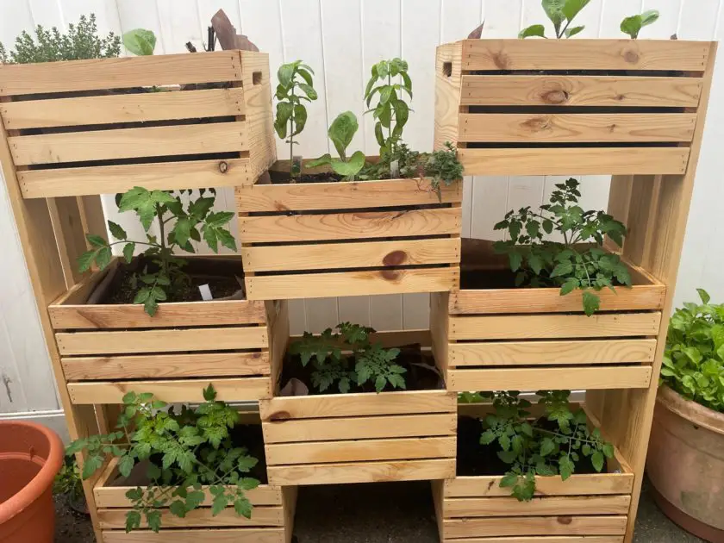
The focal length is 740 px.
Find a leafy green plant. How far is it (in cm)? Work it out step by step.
Location: (174, 458)
Endpoints: (74, 441), (259, 483)
Apparent span = √((259 - 74)² + (483 - 441)²) = 190 px
True span ≈ 40.2 cm
Depth = focal length × true span / apparent span = 740 × 40.2 / 190 = 156.6 cm
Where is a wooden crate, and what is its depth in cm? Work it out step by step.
Location: (570, 106)
Endpoints: (435, 106), (699, 103)
Apparent span = √((699 - 435)² + (106 - 103)²) = 264 px
True span ≈ 50.1 cm
Depth = focal length × true span / apparent span = 740 × 50.1 / 264 = 140.4 cm
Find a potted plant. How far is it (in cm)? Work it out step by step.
Location: (352, 203)
Endpoints: (265, 298), (410, 81)
Apparent span = √((410 - 265)² + (298 - 81)²) = 261 px
True span ≈ 52.3 cm
Depth = focal length × true span / apparent span = 740 × 52.3 / 261 = 148.3 cm
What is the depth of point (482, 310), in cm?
151.5
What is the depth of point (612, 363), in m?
1.559
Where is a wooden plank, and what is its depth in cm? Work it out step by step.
Location: (584, 54)
Endpoints: (464, 54), (708, 54)
Apparent span = 708 - 464 = 244 px
True span ≈ 45.3 cm
Depth = focal length × true span / apparent span = 740 × 45.3 / 244 = 137.4 cm
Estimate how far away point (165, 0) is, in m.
1.722
